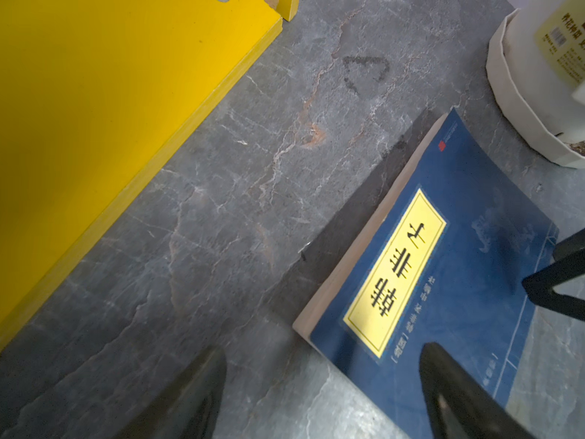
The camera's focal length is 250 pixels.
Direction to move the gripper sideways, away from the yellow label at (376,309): left.
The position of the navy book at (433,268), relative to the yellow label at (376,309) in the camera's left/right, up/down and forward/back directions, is 39 mm to the right, 16 mm up and 23 mm forward.
